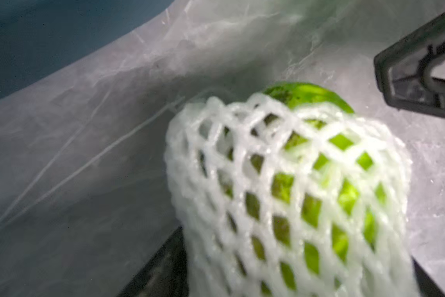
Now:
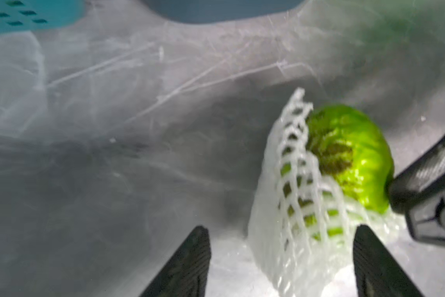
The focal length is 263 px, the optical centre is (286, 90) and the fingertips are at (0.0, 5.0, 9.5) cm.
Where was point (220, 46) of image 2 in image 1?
[57, 117]
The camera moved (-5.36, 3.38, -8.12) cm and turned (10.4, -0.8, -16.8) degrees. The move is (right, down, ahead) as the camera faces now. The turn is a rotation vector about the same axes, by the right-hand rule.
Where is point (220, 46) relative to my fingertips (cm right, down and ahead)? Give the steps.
In image 1: (57, 117)
Lens distortion: small
Without the rotation = (57, 117) rotated by (-10.4, 0.8, 16.8) degrees = (56, 97)
Disparity in x = 56 − 220 = -164 px
Pixels from centre = 56 − 286 = -230 px
Depth = (focal length × move right − pixels from centre × move ahead) ÷ disparity = (263 × (-5.36) − (-230) × (-8.12)) ÷ (-164) = (-1409.68 − 1867.6) ÷ (-164) = -3277.28 ÷ (-164) = 20.0 cm
Right of the camera ≈ -5.1 cm
Down from the camera ≈ -3.1 cm
From the fingertips = (right, down, depth) − fingertips = (-5.1, -3.1, 20.0) − (0.0, 5.0, 9.5) = (-5.1, -8.1, 10.5) cm
If I closed now, would that point be between the fingertips? no
